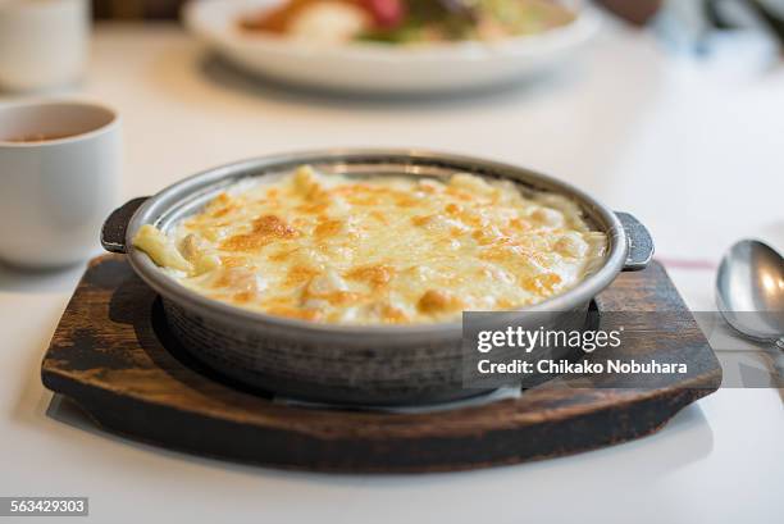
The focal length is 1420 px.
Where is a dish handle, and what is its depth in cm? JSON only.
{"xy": [636, 242], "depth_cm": 55.4}
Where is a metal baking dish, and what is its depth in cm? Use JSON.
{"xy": [347, 346], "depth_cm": 47.2}
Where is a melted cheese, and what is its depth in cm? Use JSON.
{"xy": [379, 247], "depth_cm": 55.1}
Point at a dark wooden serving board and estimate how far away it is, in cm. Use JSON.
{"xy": [277, 434], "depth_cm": 48.1}
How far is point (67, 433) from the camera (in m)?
0.509
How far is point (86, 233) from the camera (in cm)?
62.4
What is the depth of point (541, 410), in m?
0.493
